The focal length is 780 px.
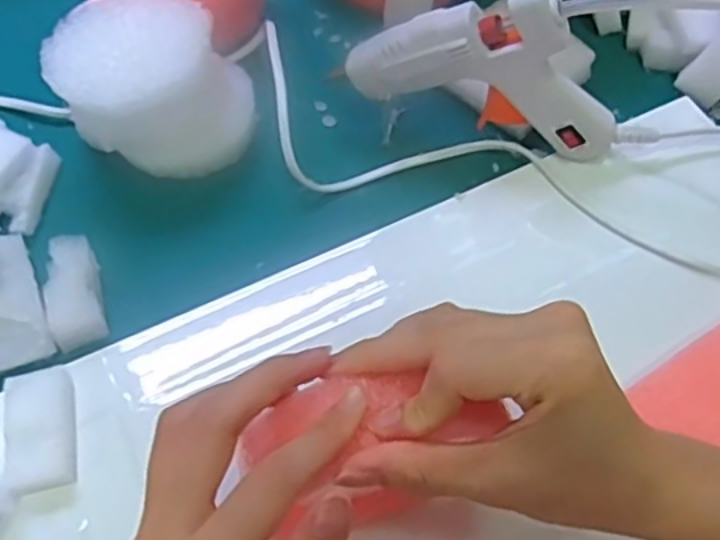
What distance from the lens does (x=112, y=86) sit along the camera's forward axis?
38.4cm

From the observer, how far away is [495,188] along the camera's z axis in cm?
41.7

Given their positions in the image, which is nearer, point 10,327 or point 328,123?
point 10,327

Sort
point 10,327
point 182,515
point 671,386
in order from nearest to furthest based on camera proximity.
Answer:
point 182,515
point 671,386
point 10,327

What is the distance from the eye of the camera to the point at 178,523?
245 mm

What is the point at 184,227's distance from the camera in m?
0.427

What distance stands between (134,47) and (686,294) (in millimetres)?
301

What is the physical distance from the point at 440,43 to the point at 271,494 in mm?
229

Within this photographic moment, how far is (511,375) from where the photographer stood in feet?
0.771

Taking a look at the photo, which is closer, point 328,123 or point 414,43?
point 414,43

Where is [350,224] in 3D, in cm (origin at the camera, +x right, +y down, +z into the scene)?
(-0.4, -2.5, 42.3)

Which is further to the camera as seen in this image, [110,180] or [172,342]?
[110,180]

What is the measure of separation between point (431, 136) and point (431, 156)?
0.013 m

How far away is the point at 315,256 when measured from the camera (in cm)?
41.1

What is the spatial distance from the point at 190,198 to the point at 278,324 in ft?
0.322

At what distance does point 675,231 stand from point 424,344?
0.676 feet

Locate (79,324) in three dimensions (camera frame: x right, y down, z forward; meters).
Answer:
(-0.127, 0.024, 0.385)

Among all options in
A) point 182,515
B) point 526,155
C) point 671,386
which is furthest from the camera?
point 526,155

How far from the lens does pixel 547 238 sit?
0.398 metres

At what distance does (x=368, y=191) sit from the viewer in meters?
0.430

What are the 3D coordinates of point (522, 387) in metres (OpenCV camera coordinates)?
(0.049, 0.035, 0.235)

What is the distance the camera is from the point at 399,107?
458 millimetres
